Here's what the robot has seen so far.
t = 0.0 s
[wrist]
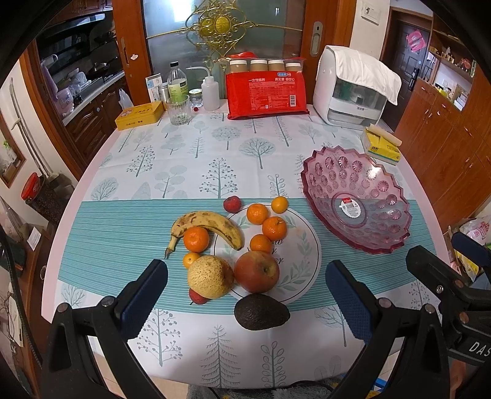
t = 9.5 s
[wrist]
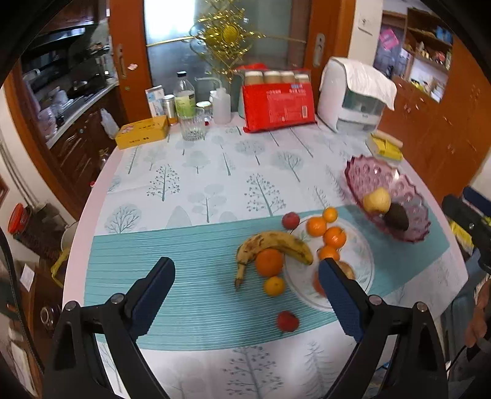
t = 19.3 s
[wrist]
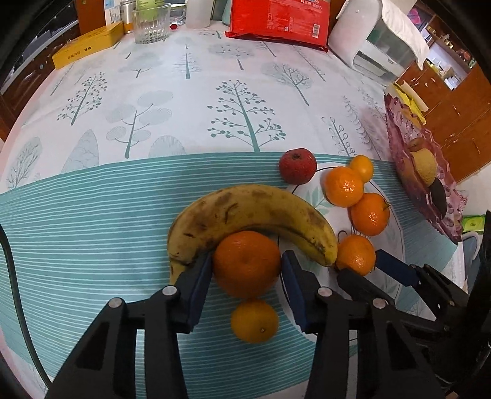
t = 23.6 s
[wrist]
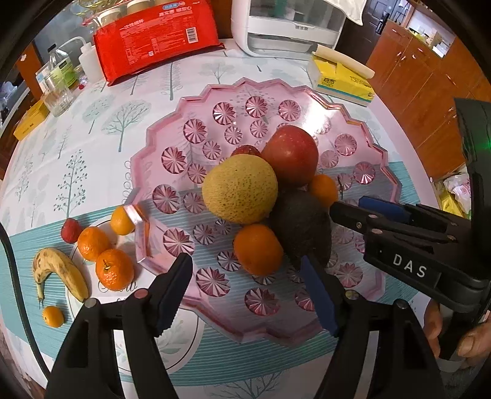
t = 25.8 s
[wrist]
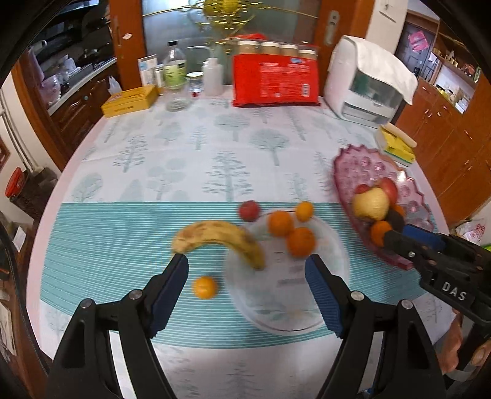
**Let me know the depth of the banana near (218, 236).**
About 25.6 cm.

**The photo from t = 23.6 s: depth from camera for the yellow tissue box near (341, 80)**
About 26.5 cm.

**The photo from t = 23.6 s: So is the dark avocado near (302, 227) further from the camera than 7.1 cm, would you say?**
Yes.

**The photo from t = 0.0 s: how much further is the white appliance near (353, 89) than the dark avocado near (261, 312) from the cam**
About 22.2 cm.

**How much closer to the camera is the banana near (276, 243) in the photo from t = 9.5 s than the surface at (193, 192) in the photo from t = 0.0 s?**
9.1 cm.

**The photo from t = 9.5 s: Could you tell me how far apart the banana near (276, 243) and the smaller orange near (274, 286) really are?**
About 7.8 cm.

